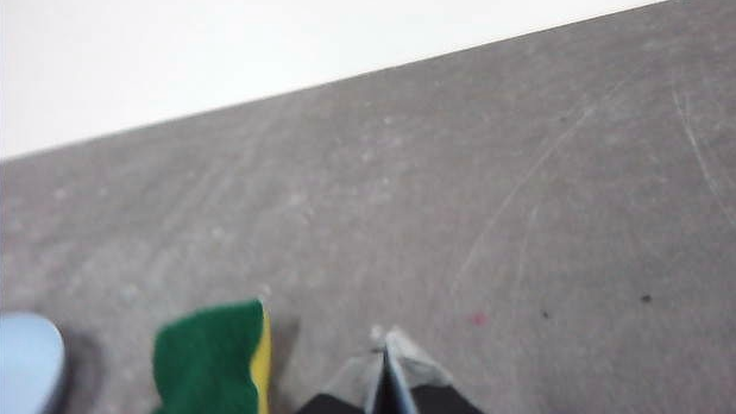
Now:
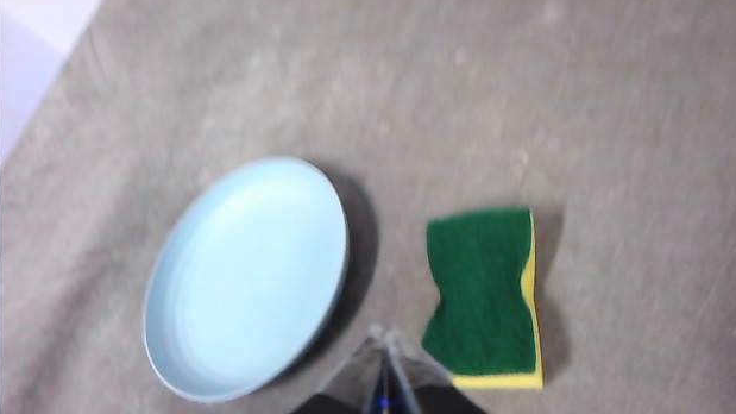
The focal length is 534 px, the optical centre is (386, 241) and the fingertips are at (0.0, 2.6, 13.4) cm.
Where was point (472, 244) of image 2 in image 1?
[200, 334]
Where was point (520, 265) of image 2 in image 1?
[250, 350]
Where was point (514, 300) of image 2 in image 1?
[240, 377]
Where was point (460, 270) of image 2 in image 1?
[185, 361]
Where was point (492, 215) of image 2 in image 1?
[224, 311]
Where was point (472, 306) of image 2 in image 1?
[194, 389]
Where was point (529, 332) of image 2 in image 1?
[254, 406]
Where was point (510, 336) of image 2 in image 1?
[232, 411]
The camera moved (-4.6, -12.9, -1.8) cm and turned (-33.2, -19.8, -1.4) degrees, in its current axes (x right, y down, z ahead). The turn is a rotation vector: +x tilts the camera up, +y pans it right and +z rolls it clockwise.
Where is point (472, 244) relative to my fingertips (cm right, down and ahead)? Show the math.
Same point in image 1: (200, 334)
Lens distortion: small
With the camera's turn undone = (200, 334) rotated by (33.2, 19.8, 1.4) degrees = (392, 9)
Shift in y = 9 - 244 = -235 px
Pixels from centre = 9 - 241 = -232 px
Depth = (focal length · move down - pixels from centre · move ahead) / shift = (534 · (-12.9) - (-232) · (-1.8)) / (-235) = (-6888.6 - 417.6) / (-235) = -7306.2 / (-235) = 31.1 cm
Right of the camera = (x - centre x) · depth / focal length = (472 - 386) · 31.1 / 534 = 5.0 cm
Down from the camera = (y - centre y) · depth / focal length = (244 - 241) · 31.1 / 534 = 0.2 cm
From the fingertips = (right, down, depth) - fingertips = (5.0, 0.2, 31.1) - (0.0, 2.6, 13.4) = (5.0, -2.4, 17.7) cm
Between the fingers? no
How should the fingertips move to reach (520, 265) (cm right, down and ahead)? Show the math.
Same point in image 1: (250, 350)
Lens distortion: small
With the camera's turn undone = (250, 350) rotated by (33.2, 19.8, 1.4) degrees = (442, 26)
Shift in y = 26 - 265 = -239 px
Pixels from centre = 26 - 241 = -215 px
Depth = (focal length · move down - pixels from centre · move ahead) / shift = (534 · (-12.9) - (-215) · (-1.8)) / (-239) = (-6888.6 - 387) / (-239) = -7275.6 / (-239) = 30.4 cm
Right of the camera = (x - centre x) · depth / focal length = (520 - 386) · 30.4 / 534 = 7.6 cm
Down from the camera = (y - centre y) · depth / focal length = (265 - 241) · 30.4 / 534 = 1.4 cm
From the fingertips = (right, down, depth) - fingertips = (7.6, 1.4, 30.4) - (0.0, 2.6, 13.4) = (7.6, -1.2, 17.0) cm
Between the fingers? no
